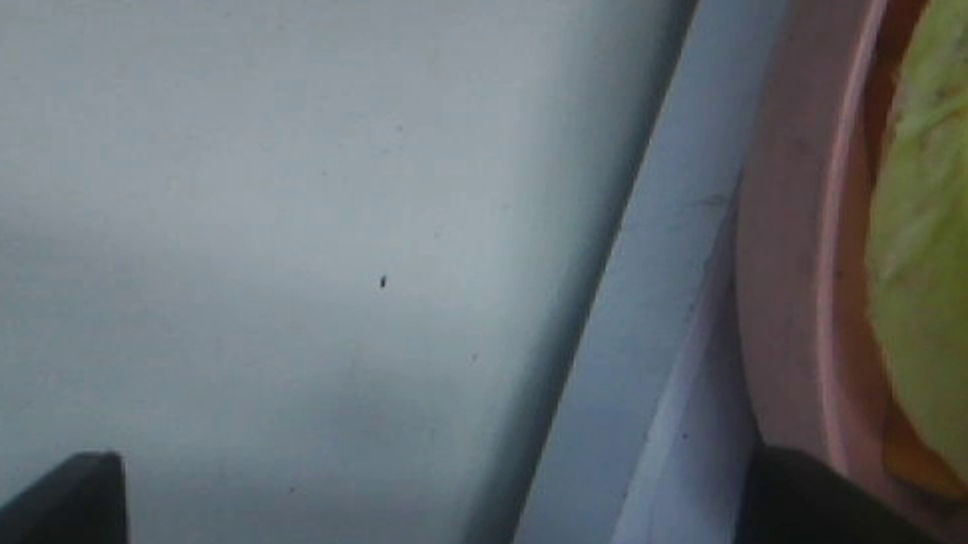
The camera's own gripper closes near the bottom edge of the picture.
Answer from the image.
Q1. gripper cam: up or down to line up with the plate at (803, 224)? Answer in a sentence.
A1. From the wrist cam's viewpoint, getting the tool on the plate at (803, 224) means going up.

Q2. Which way to the plate at (803, 224) from the tool tip, left or right? Answer in a sentence.
A2. To center on the plate at (803, 224), the arm must translate right.

Q3. gripper pushed 150 mm where it points... still short of the plate at (803, 224)?
A3. No.

